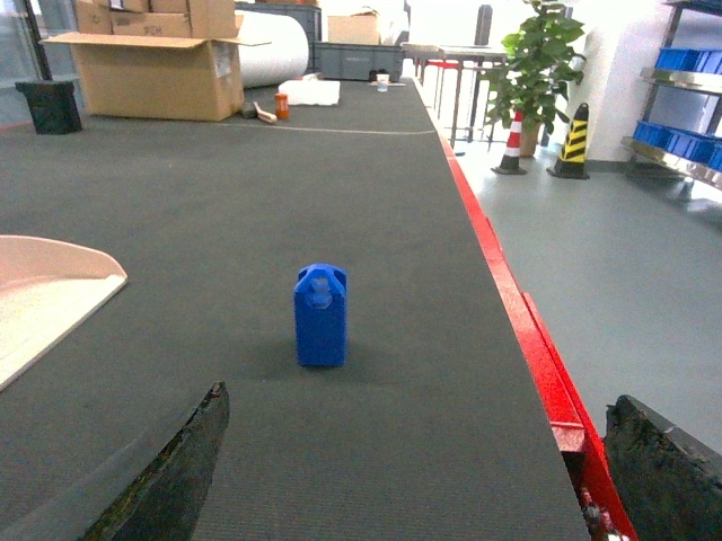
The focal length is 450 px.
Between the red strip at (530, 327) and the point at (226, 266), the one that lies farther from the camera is the point at (226, 266).
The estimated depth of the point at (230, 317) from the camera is 50 cm.
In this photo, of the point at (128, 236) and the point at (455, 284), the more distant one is the point at (128, 236).
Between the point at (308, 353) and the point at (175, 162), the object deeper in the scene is the point at (175, 162).
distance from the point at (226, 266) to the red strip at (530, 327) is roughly 40 cm
